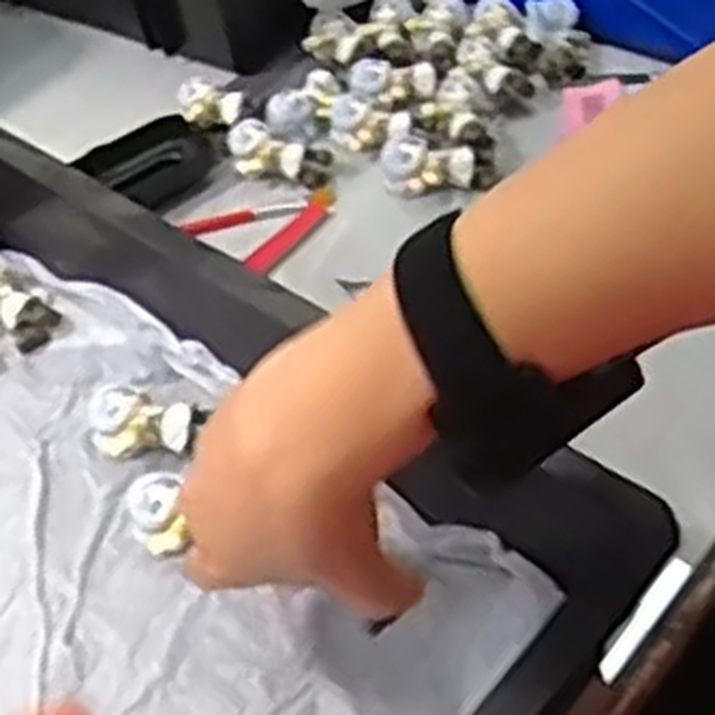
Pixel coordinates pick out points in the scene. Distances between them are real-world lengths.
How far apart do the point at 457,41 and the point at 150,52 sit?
20.7 cm

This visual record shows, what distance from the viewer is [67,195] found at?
590mm

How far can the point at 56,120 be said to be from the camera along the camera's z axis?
0.82m

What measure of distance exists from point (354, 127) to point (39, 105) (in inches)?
9.97

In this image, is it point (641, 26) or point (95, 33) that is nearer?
point (641, 26)

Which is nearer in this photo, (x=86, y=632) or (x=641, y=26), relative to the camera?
(x=86, y=632)

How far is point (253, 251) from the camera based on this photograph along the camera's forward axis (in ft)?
2.24

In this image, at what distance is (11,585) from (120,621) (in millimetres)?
52

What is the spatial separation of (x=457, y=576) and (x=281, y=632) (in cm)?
7.3

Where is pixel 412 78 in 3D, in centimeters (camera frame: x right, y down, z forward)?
(3.2, -16.2, 71.2)

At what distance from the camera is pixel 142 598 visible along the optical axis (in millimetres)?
528

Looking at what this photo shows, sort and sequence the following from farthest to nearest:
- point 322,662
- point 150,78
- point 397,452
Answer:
point 150,78 → point 322,662 → point 397,452

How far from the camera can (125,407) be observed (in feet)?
1.87

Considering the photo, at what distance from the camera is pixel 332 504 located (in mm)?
370

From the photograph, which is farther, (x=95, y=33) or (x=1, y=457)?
(x=95, y=33)

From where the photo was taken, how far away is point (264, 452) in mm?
377

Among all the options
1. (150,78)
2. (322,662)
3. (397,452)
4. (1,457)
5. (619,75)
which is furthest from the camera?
(150,78)

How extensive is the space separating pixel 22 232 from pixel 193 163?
0.383 feet

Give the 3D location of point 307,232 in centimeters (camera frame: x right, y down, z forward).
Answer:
(-2.8, -6.9, 68.2)

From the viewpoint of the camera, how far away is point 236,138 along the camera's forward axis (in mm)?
704

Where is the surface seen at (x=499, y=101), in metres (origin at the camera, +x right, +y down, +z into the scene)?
(0.081, -0.145, 0.696)

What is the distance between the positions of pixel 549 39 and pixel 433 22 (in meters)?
0.07

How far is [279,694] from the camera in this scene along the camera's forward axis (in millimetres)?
489
